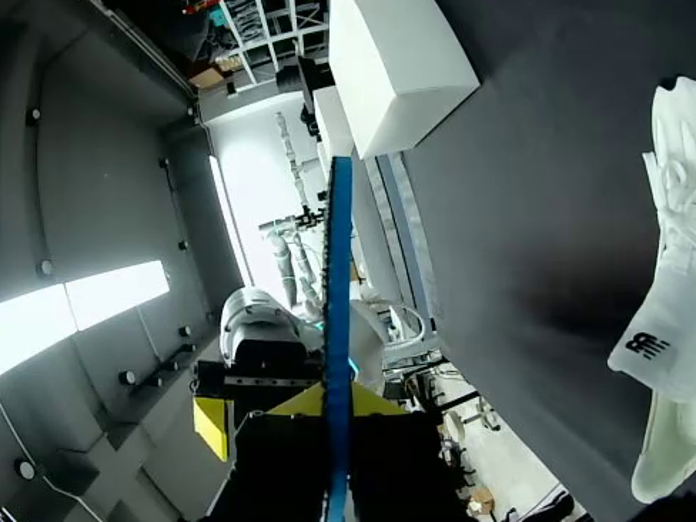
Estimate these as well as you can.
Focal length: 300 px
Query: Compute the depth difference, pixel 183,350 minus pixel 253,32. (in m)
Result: Approx. 0.69 m
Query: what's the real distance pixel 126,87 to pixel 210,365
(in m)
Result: Approx. 4.39 m
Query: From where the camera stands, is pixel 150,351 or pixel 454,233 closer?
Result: Pixel 454,233
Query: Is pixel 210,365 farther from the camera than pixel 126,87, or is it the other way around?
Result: Pixel 126,87
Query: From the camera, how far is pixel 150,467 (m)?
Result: Approx. 2.00 m
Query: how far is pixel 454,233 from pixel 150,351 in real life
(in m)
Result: Approx. 3.46 m
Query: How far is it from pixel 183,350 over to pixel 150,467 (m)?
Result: Approx. 1.70 m
